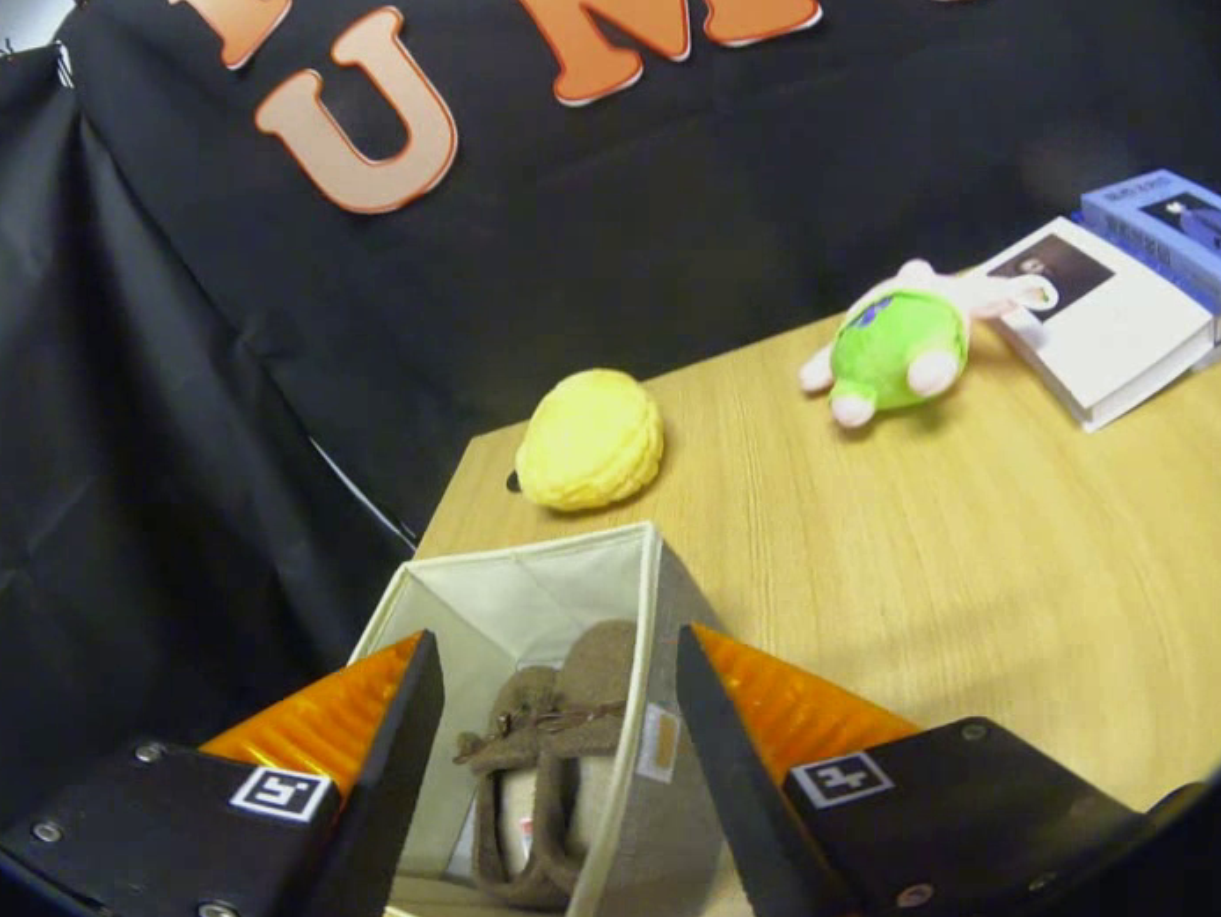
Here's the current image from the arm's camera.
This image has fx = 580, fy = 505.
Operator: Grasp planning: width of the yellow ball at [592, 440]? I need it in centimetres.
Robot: Around 13.8 cm, I'd say.
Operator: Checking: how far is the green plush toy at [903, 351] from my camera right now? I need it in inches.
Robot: 15.5 in, roughly.
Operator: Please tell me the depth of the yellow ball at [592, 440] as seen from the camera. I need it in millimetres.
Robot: Maybe 529 mm.
